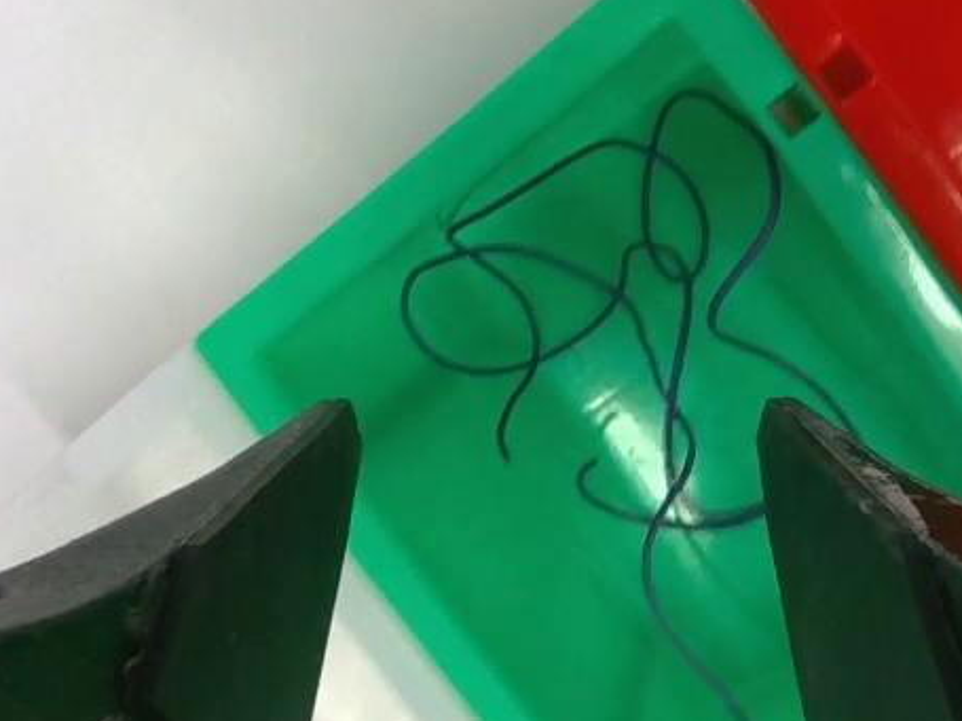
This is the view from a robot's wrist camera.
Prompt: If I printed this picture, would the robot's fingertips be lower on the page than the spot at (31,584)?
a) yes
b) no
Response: b)

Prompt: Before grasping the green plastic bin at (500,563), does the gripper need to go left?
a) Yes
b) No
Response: a)

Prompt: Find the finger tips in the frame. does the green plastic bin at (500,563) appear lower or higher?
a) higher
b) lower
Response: b)

